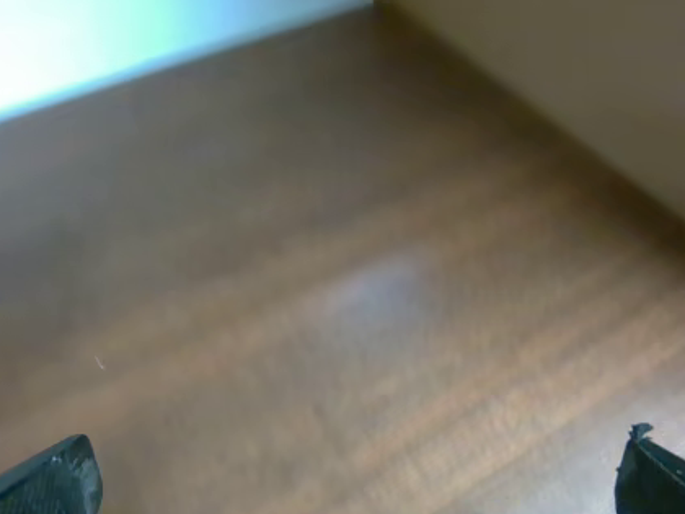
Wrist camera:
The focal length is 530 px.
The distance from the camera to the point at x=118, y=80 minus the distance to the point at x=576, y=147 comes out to 5.9 in.
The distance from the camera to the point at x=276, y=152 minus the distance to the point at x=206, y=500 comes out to 10.1 in.
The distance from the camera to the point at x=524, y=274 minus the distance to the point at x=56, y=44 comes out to -7.9 in.
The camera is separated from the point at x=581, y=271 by 20.0 in.
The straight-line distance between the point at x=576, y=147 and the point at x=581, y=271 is 7.6 in.
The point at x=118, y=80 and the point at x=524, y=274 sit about 24.7 in from each other.
